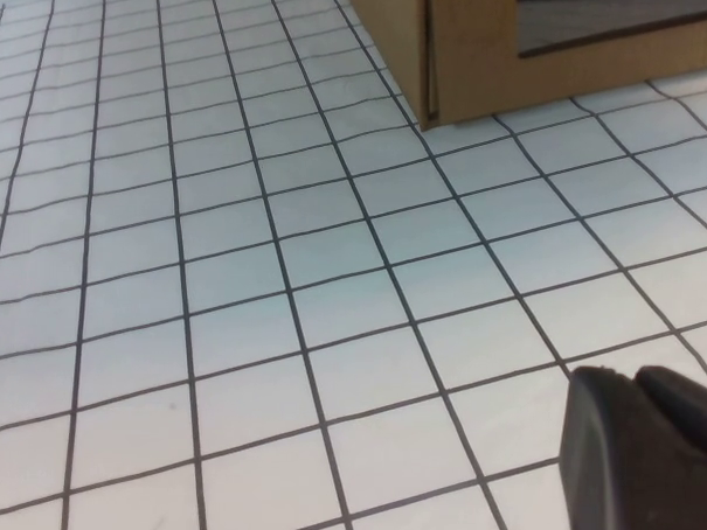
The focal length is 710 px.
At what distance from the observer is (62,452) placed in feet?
0.885

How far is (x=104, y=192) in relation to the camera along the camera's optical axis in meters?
0.401

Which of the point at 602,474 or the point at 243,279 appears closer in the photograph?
the point at 602,474

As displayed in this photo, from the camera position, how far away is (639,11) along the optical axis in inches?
15.80

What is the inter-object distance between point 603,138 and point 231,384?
0.248 m

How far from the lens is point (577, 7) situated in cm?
39.5

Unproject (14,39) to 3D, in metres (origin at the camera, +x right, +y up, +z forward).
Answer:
(-0.276, 0.184, 0.580)

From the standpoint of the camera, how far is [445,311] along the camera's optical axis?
308 mm

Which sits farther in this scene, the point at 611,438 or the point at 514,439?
the point at 514,439

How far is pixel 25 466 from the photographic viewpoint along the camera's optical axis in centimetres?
26.7

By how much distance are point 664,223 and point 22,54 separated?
482mm

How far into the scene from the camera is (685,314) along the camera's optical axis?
0.295 m

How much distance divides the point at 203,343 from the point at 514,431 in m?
0.135

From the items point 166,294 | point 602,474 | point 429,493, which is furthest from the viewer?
point 166,294

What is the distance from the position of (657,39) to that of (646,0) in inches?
0.87

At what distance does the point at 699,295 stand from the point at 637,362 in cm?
4.9

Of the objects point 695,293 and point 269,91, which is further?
point 269,91

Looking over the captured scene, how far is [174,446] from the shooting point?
26.7cm

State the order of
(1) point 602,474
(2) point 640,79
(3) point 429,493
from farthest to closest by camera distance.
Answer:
(2) point 640,79 → (3) point 429,493 → (1) point 602,474

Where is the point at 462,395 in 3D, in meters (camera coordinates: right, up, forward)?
(0.042, -0.050, 0.274)

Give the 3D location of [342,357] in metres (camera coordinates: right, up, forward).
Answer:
(-0.004, -0.039, 0.294)

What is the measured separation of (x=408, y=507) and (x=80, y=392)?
14.3 centimetres

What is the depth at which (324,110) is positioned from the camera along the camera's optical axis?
0.450m
